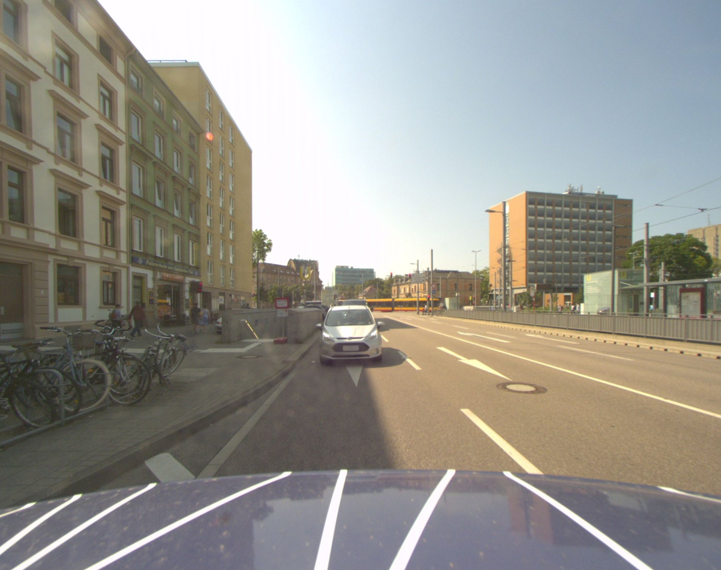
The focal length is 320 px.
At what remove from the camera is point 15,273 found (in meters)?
12.4

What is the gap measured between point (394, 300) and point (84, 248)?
221 feet

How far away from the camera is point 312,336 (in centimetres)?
1565

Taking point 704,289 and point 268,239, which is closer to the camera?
point 704,289

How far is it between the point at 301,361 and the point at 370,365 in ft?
7.20

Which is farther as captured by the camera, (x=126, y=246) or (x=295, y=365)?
(x=126, y=246)

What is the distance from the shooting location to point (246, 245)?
132ft

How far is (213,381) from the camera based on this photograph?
6.52 meters

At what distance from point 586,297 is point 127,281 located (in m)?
37.0

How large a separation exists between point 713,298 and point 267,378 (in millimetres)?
26910

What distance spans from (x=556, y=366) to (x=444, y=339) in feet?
20.4

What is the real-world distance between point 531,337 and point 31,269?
2239 cm

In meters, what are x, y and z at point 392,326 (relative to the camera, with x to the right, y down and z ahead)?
(2.15, 3.02, 22.53)

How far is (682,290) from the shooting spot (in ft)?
72.2

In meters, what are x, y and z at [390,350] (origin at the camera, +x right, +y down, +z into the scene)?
(1.03, 2.38, 11.33)

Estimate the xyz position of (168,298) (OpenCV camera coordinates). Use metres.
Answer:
(-17.01, 1.21, 27.09)

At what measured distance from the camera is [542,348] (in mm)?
11745

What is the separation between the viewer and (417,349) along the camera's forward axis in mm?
11325

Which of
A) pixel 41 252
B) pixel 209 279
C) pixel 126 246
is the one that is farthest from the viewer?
pixel 209 279

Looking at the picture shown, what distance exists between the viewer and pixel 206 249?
1130 inches

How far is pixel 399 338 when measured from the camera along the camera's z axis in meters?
15.3

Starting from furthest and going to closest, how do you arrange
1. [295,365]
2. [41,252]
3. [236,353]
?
[41,252]
[236,353]
[295,365]
